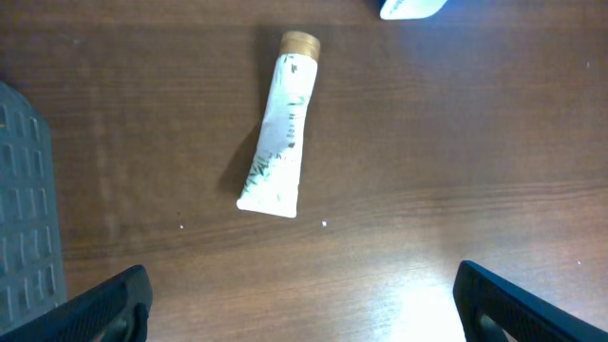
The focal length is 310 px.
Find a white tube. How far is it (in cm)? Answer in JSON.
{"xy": [280, 133], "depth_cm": 35.3}
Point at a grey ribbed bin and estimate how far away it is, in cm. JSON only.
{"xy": [23, 209], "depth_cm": 25.3}
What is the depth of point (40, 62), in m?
0.336
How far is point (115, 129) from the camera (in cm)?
35.0
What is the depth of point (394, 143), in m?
0.423
